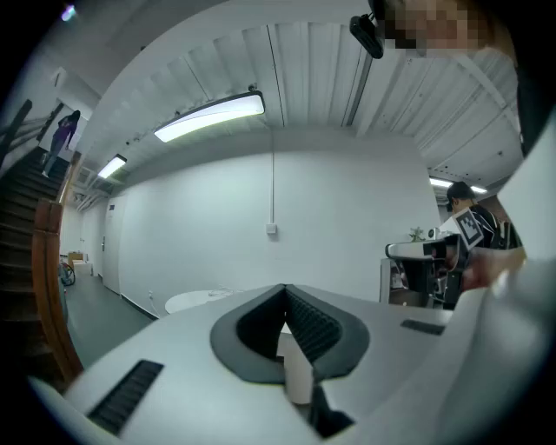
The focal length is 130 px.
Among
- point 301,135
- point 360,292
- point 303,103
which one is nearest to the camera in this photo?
point 360,292

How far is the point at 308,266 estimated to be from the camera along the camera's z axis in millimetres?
1096

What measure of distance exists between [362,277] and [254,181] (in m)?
1.396

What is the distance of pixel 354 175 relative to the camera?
1194 mm

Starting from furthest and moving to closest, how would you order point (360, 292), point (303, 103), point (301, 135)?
1. point (301, 135)
2. point (303, 103)
3. point (360, 292)

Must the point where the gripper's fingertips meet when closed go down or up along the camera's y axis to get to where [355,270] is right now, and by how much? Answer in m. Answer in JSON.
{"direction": "down", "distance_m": 0.384}

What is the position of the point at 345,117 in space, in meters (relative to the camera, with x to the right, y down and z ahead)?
(0.786, -1.246, 1.232)

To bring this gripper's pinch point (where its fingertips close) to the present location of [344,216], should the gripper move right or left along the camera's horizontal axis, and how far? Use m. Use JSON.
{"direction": "right", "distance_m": 0.588}

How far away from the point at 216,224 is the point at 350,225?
4.310ft

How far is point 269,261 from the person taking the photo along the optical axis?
1.149 meters

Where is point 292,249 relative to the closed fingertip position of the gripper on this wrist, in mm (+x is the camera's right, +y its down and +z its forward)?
(104, 198, 1032)

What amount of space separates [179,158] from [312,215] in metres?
2.084

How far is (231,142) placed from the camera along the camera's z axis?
1.487 metres

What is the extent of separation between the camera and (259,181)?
1.313m

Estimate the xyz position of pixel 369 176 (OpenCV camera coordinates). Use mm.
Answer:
(936, -475, 1171)

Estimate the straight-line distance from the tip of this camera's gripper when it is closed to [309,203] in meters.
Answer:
1.145

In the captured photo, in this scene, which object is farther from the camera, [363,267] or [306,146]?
[306,146]

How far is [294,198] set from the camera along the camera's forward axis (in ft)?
4.029

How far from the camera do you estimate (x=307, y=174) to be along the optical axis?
125.7cm

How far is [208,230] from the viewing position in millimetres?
1291

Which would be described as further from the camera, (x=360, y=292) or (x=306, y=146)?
(x=306, y=146)

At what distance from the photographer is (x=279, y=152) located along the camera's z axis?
135.1cm

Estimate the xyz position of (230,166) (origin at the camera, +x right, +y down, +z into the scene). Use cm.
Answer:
(-56.9, -64.2, 140.8)

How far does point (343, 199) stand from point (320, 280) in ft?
2.533

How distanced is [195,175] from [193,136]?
59.8 cm

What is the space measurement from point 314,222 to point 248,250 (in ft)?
2.154

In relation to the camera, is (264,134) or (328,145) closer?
(328,145)
